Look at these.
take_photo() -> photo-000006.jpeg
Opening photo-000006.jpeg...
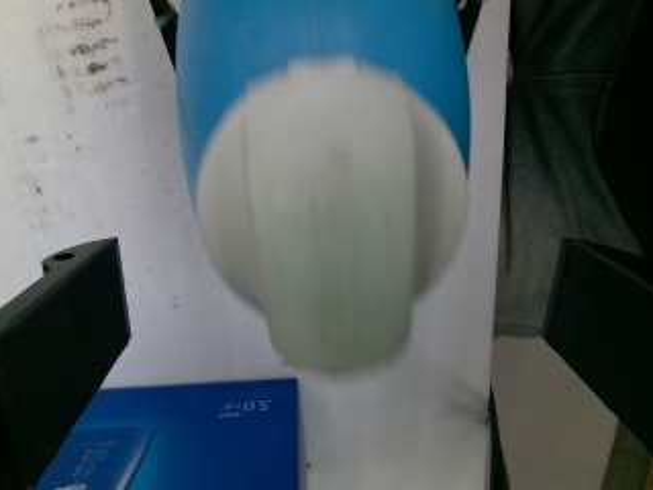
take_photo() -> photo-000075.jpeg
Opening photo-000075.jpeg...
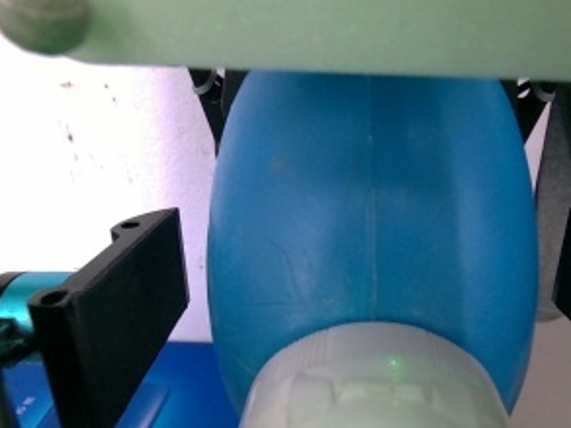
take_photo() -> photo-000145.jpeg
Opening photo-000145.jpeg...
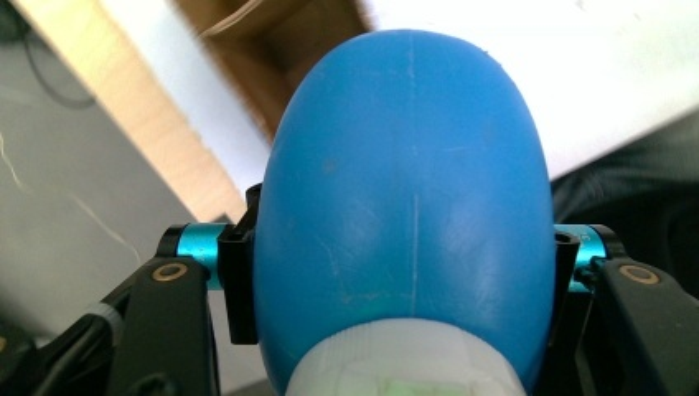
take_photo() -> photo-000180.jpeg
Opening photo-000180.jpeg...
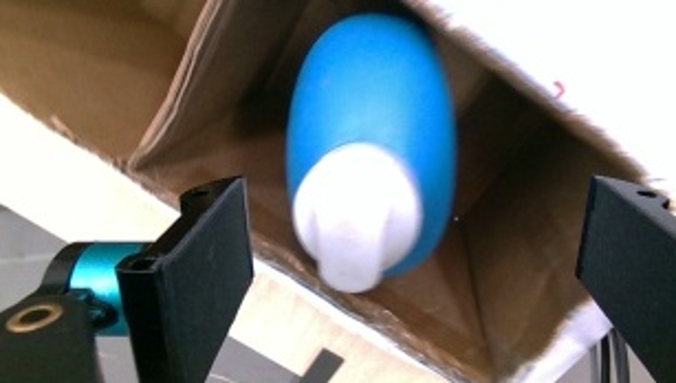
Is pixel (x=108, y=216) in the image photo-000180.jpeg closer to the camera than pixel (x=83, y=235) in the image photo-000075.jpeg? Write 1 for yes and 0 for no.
0
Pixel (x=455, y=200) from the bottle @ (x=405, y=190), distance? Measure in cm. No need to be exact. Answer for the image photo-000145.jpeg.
1 cm
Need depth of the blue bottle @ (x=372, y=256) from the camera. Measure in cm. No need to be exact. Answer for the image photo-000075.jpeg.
7 cm
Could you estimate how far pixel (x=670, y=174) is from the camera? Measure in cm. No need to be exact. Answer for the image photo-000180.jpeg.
29 cm
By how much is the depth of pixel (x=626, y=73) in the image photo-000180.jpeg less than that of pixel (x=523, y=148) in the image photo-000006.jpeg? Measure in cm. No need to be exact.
10 cm
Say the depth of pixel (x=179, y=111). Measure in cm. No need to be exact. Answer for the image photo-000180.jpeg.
17 cm
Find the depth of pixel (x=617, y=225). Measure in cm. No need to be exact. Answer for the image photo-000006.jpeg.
36 cm
